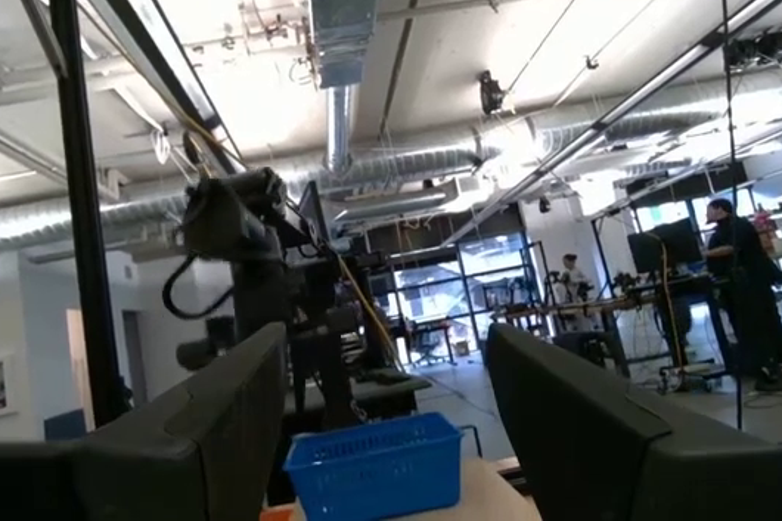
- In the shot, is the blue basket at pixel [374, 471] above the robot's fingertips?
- No.
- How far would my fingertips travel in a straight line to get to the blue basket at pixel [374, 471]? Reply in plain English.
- From the end effector fingertips to the blue basket at pixel [374, 471] it is 33.7 cm.
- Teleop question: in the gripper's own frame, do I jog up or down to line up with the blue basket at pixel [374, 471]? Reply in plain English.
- In the tool frame, the vertical direction toward the blue basket at pixel [374, 471] is down.
